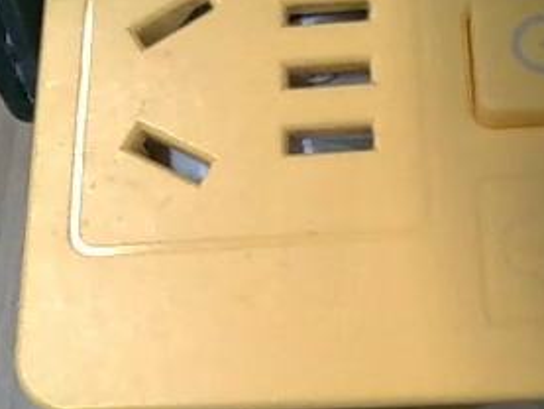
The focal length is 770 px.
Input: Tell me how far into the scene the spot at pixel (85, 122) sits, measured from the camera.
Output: 0.072 metres
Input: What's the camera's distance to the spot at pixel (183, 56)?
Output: 0.073 metres
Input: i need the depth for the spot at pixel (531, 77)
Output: 0.065 metres
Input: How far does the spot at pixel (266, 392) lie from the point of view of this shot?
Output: 0.061 metres
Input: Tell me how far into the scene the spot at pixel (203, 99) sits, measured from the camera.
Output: 0.071 metres
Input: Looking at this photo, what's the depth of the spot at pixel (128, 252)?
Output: 0.067 metres
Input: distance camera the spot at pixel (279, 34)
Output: 0.072 metres
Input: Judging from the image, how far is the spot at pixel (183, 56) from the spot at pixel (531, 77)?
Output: 0.031 metres
